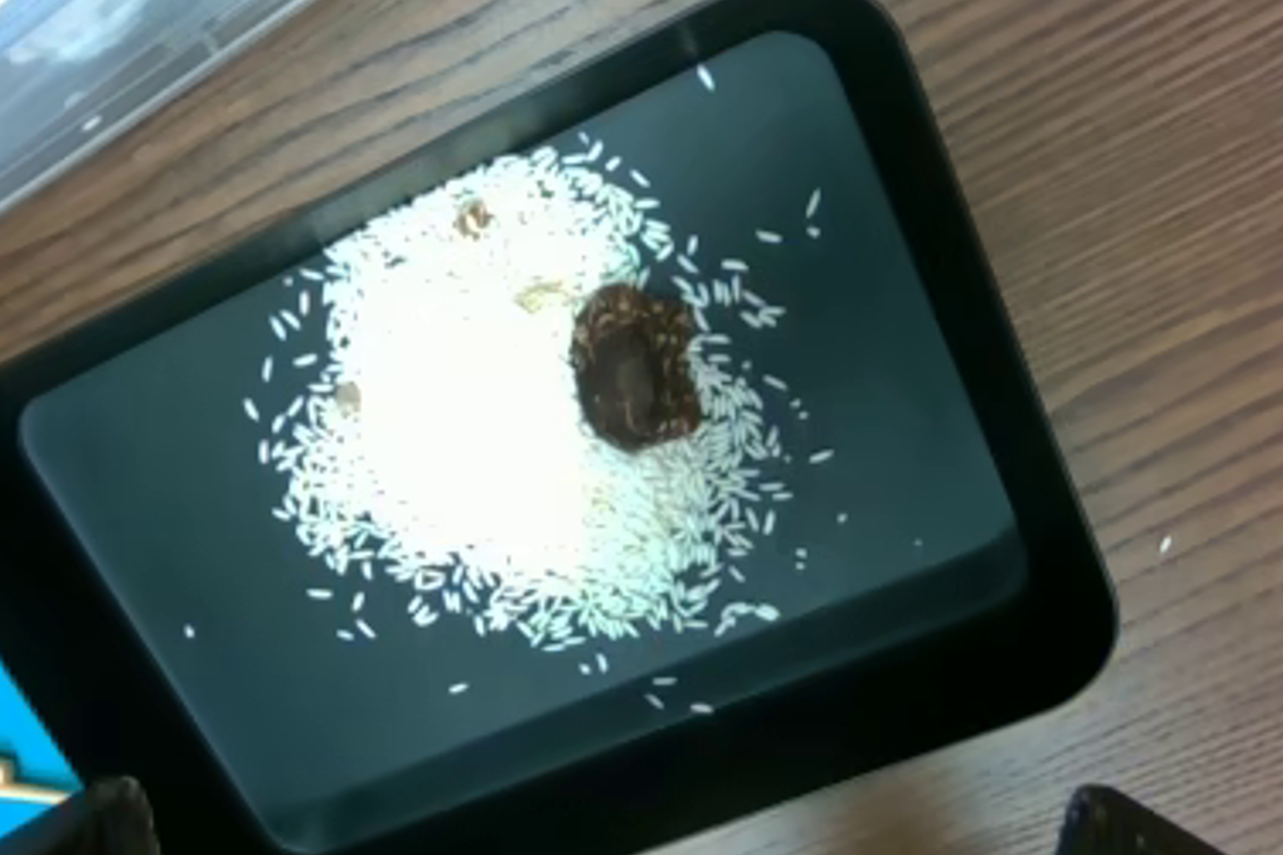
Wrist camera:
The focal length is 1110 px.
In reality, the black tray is 20 cm wide.
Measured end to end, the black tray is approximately 28 cm.
